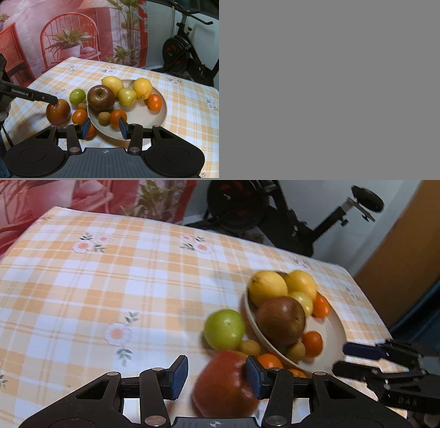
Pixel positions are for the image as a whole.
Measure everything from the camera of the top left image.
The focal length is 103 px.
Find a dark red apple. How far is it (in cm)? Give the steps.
Location: (100, 97)
Edge pixels: (87, 101), (114, 94)
Size in the image = √((114 − 87)² + (101 − 94)²) = 28 px
Actual size ≈ 6.0 cm
Depth = focal length × actual size / size in the image = 103 × 6.0 / 28 = 22.1 cm
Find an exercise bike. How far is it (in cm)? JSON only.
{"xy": [184, 54], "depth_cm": 79.2}
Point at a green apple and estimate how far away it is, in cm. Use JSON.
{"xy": [77, 96], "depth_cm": 26.1}
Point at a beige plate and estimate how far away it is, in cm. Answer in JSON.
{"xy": [161, 116], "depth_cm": 20.6}
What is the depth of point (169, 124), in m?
0.202
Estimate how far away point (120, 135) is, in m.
0.198
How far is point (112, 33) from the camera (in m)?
0.673
